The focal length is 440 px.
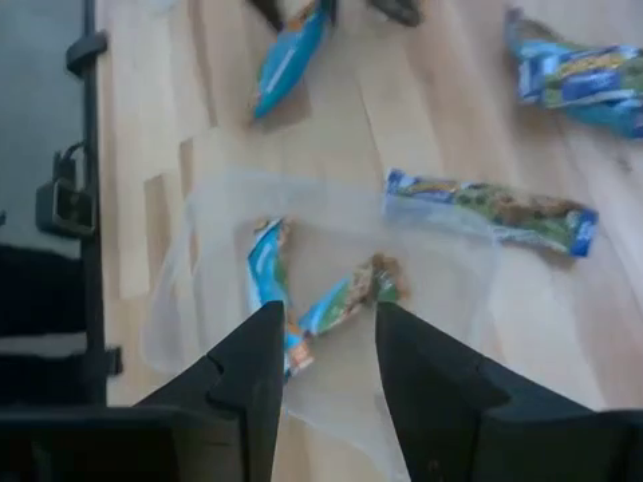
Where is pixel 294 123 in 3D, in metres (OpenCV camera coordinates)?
(-0.024, -0.101, 0.376)

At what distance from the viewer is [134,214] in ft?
1.33

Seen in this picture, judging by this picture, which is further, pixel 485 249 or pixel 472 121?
pixel 472 121

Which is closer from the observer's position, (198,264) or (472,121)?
(472,121)

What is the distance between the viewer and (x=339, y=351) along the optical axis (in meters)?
0.31

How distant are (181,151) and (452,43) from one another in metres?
0.25

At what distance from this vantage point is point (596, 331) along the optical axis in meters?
0.27

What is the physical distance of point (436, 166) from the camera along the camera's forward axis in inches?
12.88

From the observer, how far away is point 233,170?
15.07 inches

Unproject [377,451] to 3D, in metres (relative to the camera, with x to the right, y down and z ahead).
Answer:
(0.037, 0.140, 0.290)

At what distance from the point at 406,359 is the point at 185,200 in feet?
1.12

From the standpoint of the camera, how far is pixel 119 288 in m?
0.39

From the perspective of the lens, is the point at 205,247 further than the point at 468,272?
Yes

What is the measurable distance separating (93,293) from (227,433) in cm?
40.6

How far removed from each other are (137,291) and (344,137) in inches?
8.98

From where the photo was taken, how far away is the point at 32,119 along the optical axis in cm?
183.7

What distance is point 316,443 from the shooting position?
0.994 feet
